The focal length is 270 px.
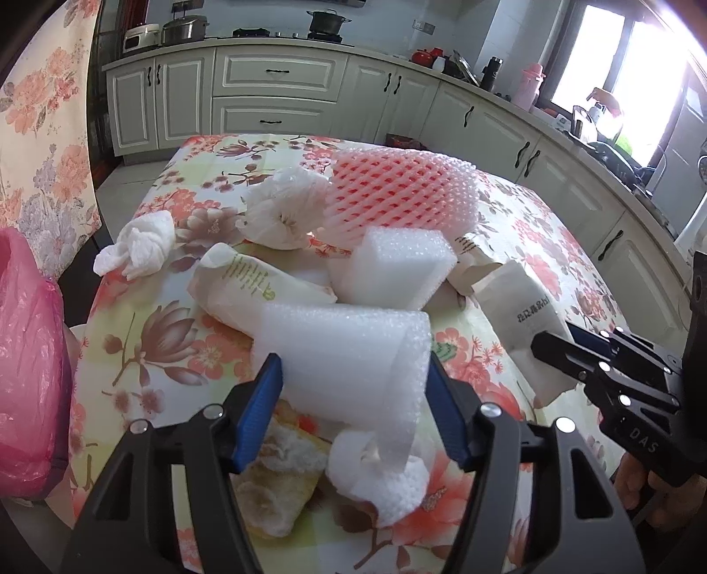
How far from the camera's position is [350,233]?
0.606ft

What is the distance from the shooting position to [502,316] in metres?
0.146

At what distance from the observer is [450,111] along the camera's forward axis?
4.058 feet

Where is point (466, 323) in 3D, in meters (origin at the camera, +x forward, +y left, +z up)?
(0.230, -0.104, -0.030)

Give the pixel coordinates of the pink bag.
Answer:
(27, 375)

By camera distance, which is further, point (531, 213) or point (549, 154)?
point (549, 154)

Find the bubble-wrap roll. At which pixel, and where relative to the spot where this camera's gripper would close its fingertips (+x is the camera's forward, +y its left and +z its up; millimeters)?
(349, 357), offset (-27, 1, 9)

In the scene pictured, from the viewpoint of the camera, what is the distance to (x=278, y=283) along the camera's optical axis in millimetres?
160

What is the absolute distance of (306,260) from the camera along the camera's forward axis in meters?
0.233

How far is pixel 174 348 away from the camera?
0.158 meters

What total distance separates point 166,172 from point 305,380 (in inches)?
13.43

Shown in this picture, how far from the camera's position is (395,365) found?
0.101 m

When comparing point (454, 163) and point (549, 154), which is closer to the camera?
point (454, 163)

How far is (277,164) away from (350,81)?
137.0cm

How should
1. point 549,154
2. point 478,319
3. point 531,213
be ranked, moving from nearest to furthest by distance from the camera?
1. point 478,319
2. point 531,213
3. point 549,154

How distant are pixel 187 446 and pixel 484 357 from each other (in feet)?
0.733

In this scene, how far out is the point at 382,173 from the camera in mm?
167

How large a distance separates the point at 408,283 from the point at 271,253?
131 millimetres

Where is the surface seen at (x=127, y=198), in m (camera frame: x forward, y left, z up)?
(1.079, 1.263, 0.525)
